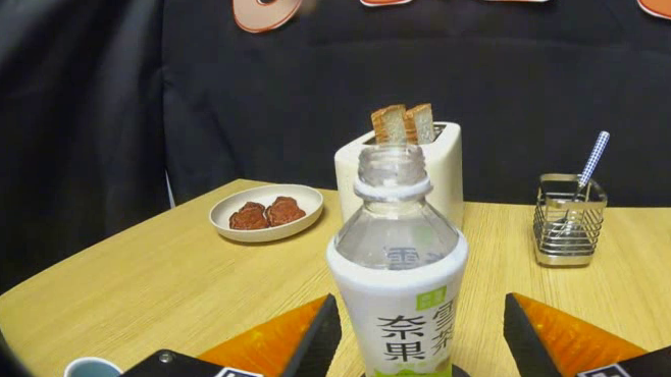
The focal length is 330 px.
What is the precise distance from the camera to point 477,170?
53.1cm

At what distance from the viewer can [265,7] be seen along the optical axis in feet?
2.10

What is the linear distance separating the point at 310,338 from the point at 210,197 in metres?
0.64

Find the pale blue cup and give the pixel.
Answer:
(90, 376)

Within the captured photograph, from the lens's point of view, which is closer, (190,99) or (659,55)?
(659,55)

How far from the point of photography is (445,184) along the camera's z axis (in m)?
0.35

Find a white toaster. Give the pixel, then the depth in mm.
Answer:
(444, 178), 348 mm

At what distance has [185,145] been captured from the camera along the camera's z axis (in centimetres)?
95.7

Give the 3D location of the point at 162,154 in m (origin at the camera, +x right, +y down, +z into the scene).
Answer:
(-0.570, -0.110, 0.975)

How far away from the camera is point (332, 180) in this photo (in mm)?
719

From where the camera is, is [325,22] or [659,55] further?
[325,22]

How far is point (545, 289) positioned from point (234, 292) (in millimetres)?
337

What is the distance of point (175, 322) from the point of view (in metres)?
0.31

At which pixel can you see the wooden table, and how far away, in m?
(169, 295), 0.358 m

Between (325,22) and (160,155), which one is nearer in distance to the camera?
(325,22)

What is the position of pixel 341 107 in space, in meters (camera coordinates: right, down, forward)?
(0.006, -0.178, 0.629)

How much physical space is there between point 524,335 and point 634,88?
498 millimetres

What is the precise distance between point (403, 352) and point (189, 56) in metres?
0.99

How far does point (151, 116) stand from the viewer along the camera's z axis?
915 millimetres

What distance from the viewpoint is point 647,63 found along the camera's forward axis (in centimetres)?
30.0

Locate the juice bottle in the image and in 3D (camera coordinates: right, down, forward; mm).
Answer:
(398, 295), at (19, 42, 107)
